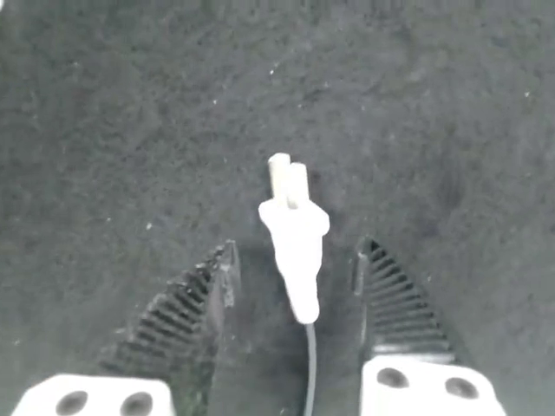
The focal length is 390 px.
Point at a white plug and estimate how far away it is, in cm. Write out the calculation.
Pixel: (297, 223)
Opposite edges: (274, 245), (328, 226)
Size in the image = √((328 − 274)² + (245 − 226)²) = 57 px
Physical size ≈ 1.9 cm
Distance from the camera = focal length × physical size ÷ size in the image = 390 × 1.9 ÷ 57 = 13.0 cm
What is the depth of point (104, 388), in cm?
7.2
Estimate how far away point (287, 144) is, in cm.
12.1
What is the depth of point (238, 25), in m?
0.108
